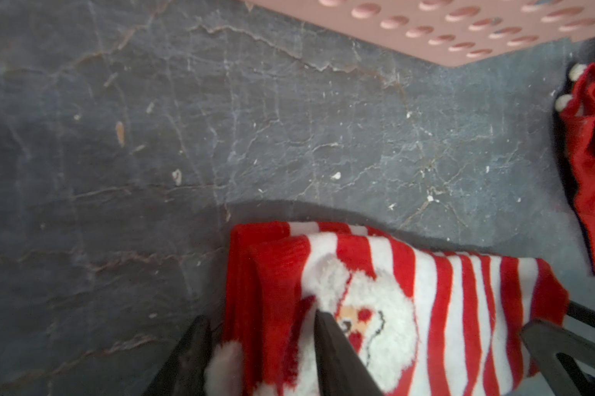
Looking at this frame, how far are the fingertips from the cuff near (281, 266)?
0.028 m
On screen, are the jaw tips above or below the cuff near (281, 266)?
below
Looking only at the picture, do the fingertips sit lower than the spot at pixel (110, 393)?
no
